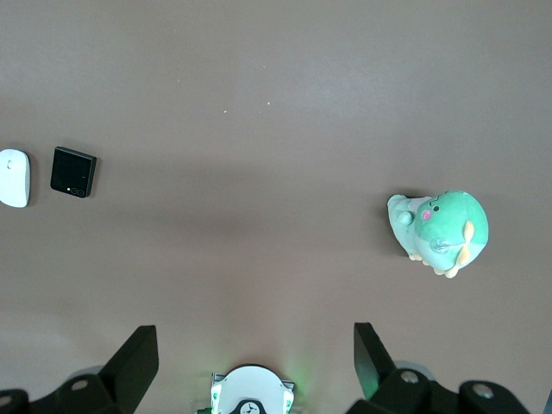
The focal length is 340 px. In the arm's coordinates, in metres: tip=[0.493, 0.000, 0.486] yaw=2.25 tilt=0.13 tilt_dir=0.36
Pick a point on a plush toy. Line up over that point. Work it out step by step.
Plush toy: at (442, 230)
Spot straight below the gripper: (279, 178)
Gap right in the image ≈ 0.241 m
Gap up in the image ≈ -0.055 m
Image right, in the arm's axes = (cos(yaw), sin(yaw)) = (cos(2.25), sin(2.25)) = (-0.628, 0.778)
Image up, in the arm's axes = (-sin(yaw), cos(yaw)) = (-0.778, -0.628)
Move = gap right · image right + gap up · image up = 0.241 · (-0.628, 0.778) + (-0.055) · (-0.778, -0.628) = (-0.109, 0.222) m
Target = tip + move = (0.493, 0.000) + (-0.109, 0.222) = (0.384, 0.222) m
Length of the move = √((-0.109)² + 0.222²) = 0.247 m
Lined up before the move (within 0.02 m)? 0.247 ≥ 0.02, so no
